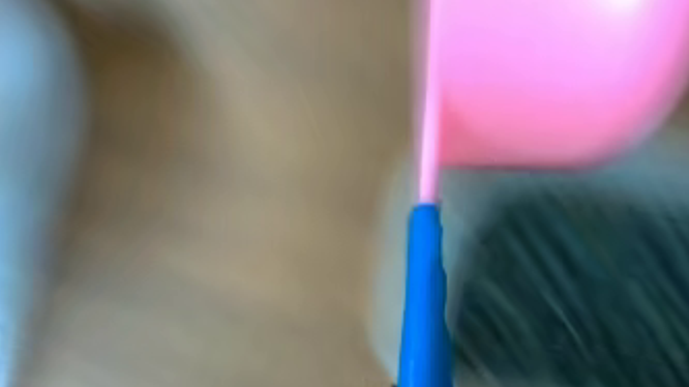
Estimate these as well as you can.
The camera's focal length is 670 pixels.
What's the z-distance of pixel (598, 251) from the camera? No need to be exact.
About 11 inches
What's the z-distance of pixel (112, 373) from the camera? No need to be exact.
About 12 inches
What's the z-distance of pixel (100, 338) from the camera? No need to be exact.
About 12 inches
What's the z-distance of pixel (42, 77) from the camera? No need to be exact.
About 12 inches
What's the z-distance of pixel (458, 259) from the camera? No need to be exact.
About 12 inches
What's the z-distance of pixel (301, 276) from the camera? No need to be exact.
About 12 inches
